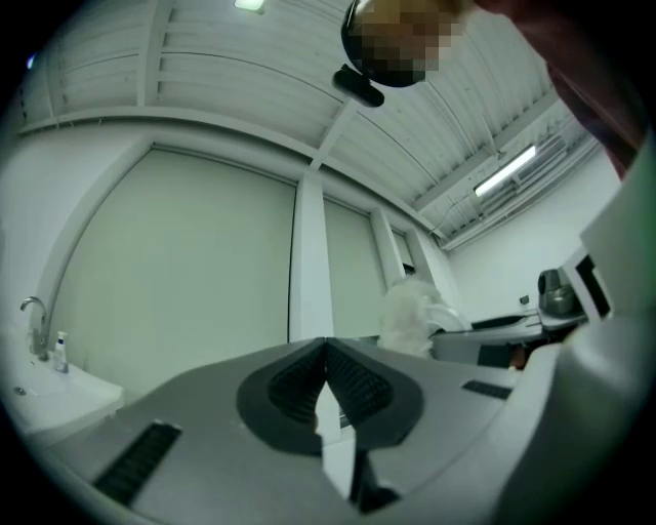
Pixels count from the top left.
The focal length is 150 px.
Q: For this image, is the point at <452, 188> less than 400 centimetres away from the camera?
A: Yes
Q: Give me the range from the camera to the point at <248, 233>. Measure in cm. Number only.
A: 102.9
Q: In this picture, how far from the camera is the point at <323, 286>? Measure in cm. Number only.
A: 102.1
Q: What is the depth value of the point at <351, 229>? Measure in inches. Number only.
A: 65.8
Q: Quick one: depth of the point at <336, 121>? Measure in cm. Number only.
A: 111.7
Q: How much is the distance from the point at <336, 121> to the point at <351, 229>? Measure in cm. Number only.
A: 108.7
